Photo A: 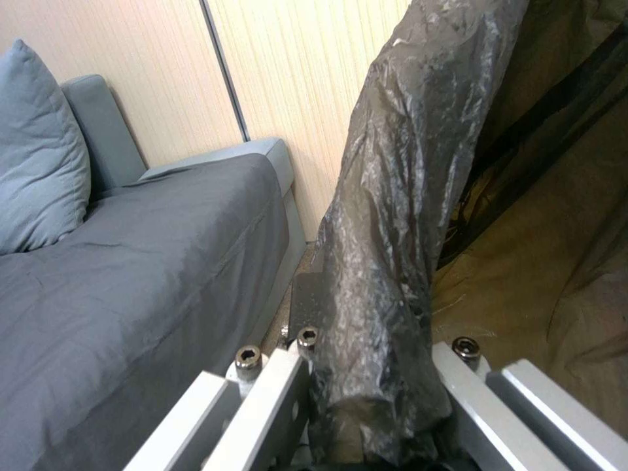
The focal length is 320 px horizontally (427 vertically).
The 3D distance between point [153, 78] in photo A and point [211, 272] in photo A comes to 57 cm.
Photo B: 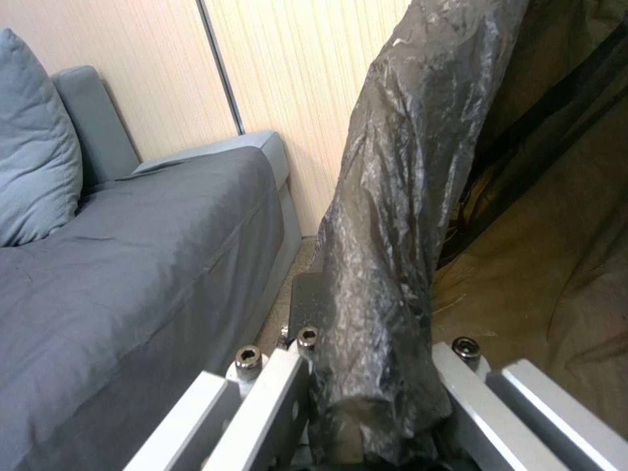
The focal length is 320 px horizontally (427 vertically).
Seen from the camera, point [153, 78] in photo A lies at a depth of 88 cm.
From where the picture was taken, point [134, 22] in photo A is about 80 cm away.
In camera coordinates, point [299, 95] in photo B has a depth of 77 cm.
